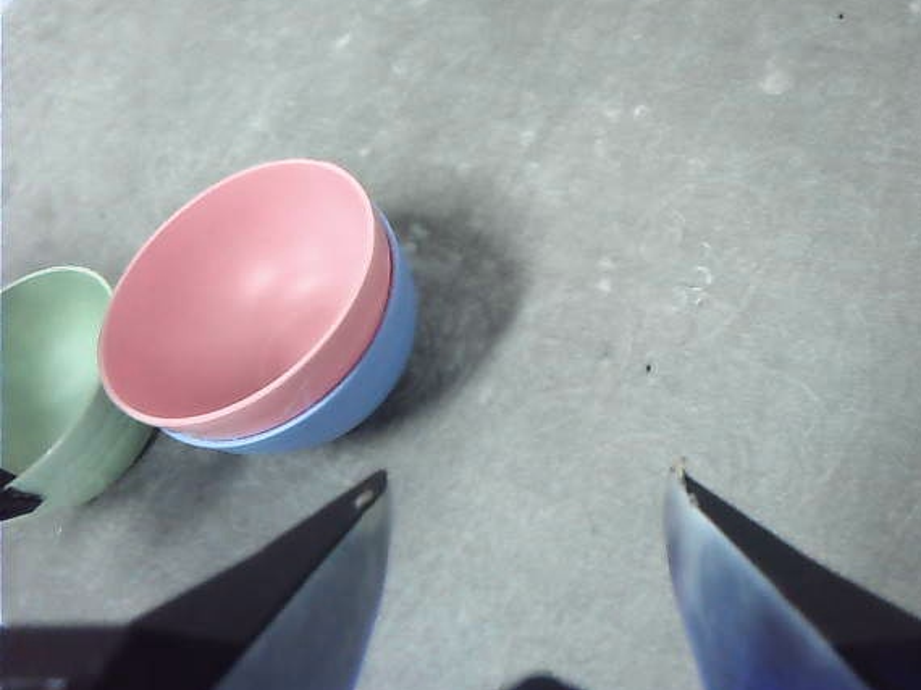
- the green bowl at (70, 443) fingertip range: 0.301m.
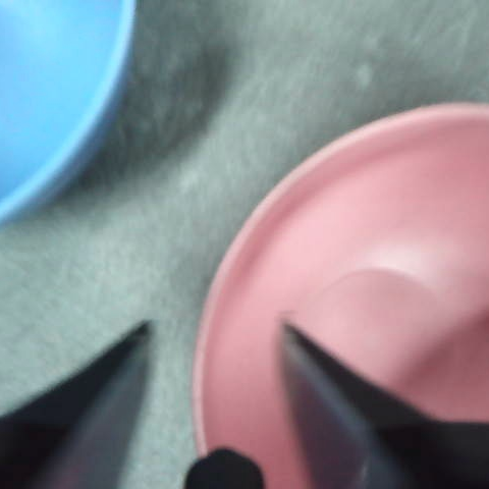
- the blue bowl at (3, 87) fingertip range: 0.133m.
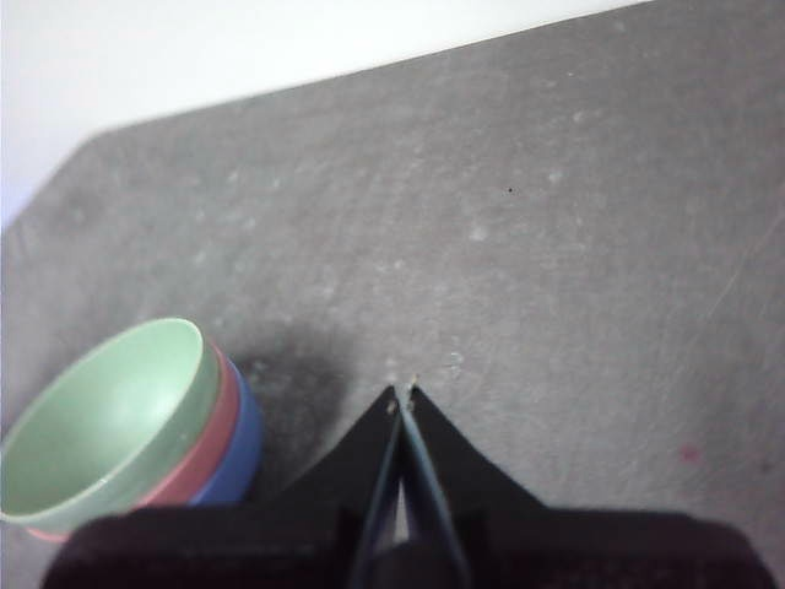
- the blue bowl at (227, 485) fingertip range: 0.255m.
